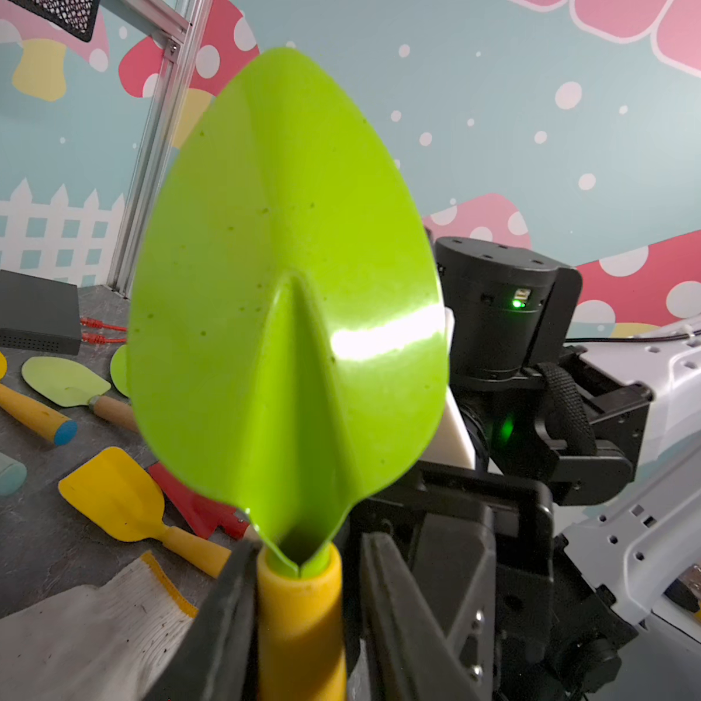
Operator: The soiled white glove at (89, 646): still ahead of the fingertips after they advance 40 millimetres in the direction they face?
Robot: yes
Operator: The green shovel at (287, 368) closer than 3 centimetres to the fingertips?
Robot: no
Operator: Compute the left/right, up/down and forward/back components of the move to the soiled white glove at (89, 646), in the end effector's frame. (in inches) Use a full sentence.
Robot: Measured from the fingertips in the tool frame, the soiled white glove at (89, 646) lies 5.8 inches left, 8.1 inches down and 3.4 inches forward.
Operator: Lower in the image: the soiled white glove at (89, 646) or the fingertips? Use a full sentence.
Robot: The soiled white glove at (89, 646) is lower in the image.
